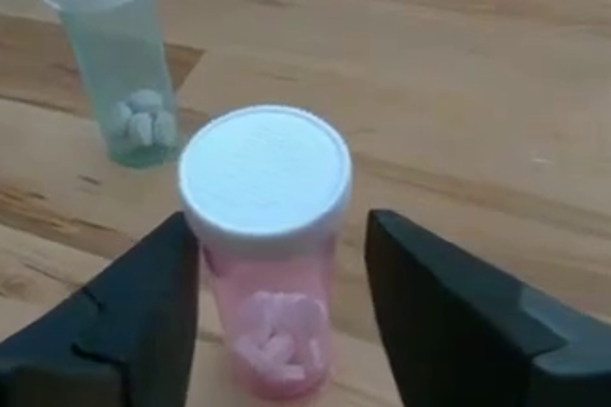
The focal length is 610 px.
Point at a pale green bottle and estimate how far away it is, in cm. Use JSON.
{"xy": [115, 55], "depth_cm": 15.0}
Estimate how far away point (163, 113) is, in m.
0.173
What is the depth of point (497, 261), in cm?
14.7
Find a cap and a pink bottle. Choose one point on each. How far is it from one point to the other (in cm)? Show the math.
Cap: at (267, 175), depth: about 8.9 cm
Pink bottle: at (268, 308), depth: about 10.0 cm
Gap across the image: about 2.3 cm
Depth gap = 10.0 - 8.9 = 1.1 cm
Straight-line distance = sqrt(gap across the image^2 + depth gap^2) = sqrt(2.3^2 + 1.1^2) = 2.5 cm
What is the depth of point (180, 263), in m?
0.084
